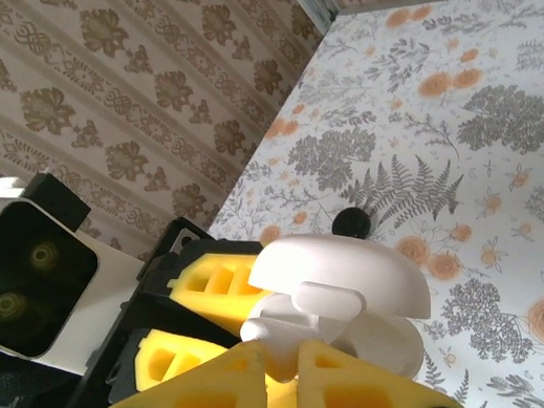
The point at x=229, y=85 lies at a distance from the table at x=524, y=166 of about 0.509 m.
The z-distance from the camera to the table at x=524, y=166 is 0.412 m.
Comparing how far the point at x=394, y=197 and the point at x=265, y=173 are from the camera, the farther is the point at x=265, y=173.
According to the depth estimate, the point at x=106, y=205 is 0.666 m from the camera.
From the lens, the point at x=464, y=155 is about 0.461 m away.
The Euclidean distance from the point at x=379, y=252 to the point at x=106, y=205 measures 0.641 m.
